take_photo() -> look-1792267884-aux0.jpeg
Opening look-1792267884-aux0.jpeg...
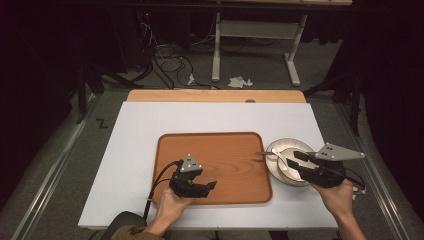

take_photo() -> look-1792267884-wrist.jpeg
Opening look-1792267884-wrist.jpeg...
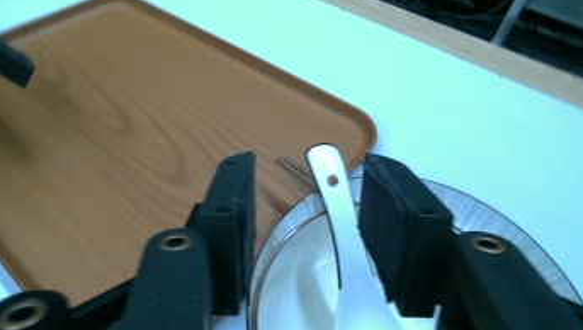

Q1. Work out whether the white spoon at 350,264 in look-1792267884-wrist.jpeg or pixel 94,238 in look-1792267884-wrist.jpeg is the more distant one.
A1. Pixel 94,238 in look-1792267884-wrist.jpeg.

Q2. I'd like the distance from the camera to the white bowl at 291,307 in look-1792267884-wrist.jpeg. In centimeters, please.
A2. 20.1 cm.

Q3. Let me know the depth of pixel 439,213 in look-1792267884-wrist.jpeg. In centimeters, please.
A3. 7.5 cm.

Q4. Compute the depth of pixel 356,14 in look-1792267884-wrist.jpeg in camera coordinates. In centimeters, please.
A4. 44.4 cm.

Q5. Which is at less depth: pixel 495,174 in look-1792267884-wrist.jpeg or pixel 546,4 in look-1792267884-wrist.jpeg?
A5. Pixel 495,174 in look-1792267884-wrist.jpeg.

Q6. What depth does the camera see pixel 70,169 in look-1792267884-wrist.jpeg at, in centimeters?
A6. 27.8 cm.

